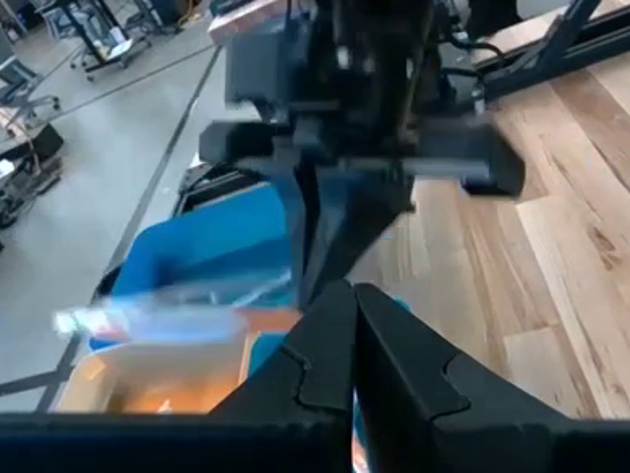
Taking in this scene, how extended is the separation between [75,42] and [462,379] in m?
6.516

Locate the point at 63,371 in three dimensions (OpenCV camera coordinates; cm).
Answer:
(-102.1, 54.9, 211.1)

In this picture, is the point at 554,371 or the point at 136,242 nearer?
the point at 554,371

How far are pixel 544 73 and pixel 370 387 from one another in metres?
0.634

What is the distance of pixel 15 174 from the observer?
3983 millimetres

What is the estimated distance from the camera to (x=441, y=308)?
1.451ft

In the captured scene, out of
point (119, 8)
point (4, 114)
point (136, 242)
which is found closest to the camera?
point (136, 242)

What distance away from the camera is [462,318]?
1.399ft

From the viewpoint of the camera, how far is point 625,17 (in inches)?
24.53

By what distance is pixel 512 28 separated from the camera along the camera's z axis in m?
0.735

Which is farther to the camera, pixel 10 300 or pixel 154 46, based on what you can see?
pixel 154 46

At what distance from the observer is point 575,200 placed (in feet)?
1.532

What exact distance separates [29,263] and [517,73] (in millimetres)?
3108

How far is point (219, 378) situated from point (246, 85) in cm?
32.0

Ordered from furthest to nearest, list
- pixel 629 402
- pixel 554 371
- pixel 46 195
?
pixel 46 195
pixel 554 371
pixel 629 402

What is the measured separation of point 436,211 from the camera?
53.5 cm

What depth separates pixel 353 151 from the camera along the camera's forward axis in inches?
10.36

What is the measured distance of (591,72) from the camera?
59.9 centimetres

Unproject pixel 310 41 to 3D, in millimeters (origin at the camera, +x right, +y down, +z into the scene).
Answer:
(-2, -85, 225)

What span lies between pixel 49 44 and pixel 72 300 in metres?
4.224

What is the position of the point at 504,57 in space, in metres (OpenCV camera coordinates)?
(0.238, -0.226, 0.656)

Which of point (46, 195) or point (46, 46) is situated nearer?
point (46, 195)

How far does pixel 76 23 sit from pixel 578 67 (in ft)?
18.973
